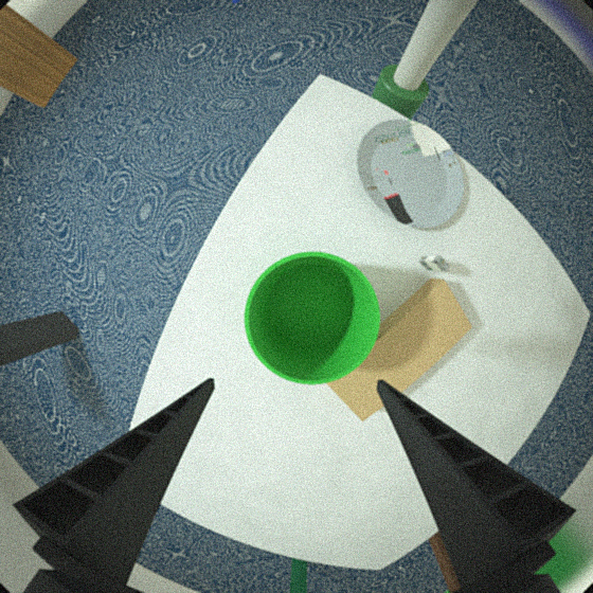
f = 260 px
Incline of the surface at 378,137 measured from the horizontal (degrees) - 29°
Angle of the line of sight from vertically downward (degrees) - 7°
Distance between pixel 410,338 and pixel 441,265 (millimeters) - 106 mm
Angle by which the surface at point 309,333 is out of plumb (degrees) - 90°
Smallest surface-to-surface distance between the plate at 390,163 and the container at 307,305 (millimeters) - 103 mm
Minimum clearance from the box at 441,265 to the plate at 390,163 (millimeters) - 42 mm
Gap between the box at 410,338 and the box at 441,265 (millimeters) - 13 mm
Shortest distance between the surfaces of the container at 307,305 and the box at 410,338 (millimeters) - 24 mm
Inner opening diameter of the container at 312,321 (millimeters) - 127 mm
